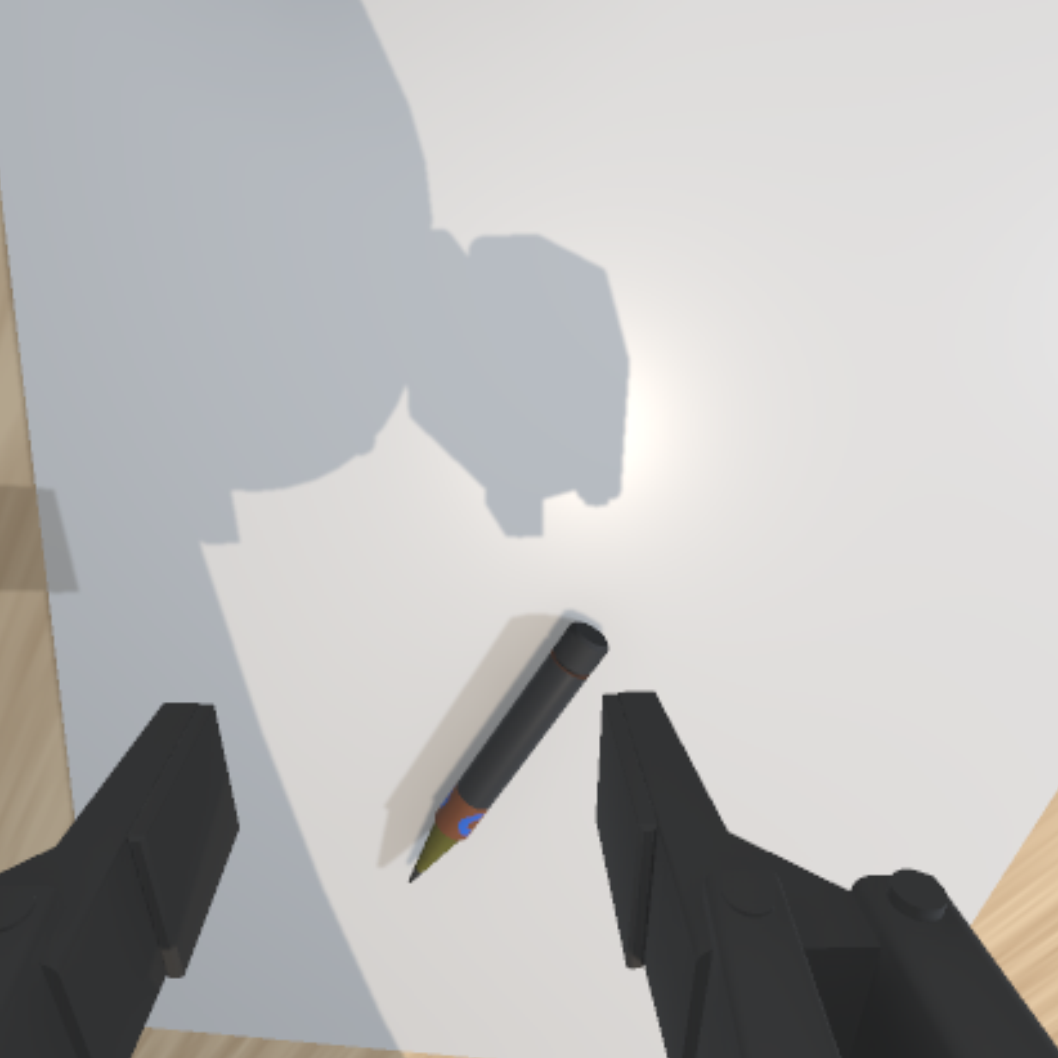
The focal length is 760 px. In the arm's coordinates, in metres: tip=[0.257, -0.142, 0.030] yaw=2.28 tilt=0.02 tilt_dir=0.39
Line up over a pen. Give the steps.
Pen: at (513, 740)
Where the gripper would land: (435, 561)
Error right in the picture ≈ 0.017 m
Error up in the picture ≈ -0.042 m
Picture right, in the arm's axes = (cos(yaw), sin(yaw)) = (cos(2.28), sin(2.28)) = (-0.651, 0.759)
Picture up, in the arm's axes = (-sin(yaw), cos(yaw)) = (-0.759, -0.651)
Move = error right * picture right + error up * picture up = 0.017 * (-0.651, 0.759) + (-0.042) * (-0.759, -0.651) = (0.021, 0.040) m
Goal = tip + move = (0.257, -0.142) + (0.021, 0.040) = (0.278, -0.102) m
Distance to move = sqrt(0.021^2 + 0.040^2) = 0.045 m
Lined up before the move (within 0.02 m)? 0.045 >= 0.02, so no
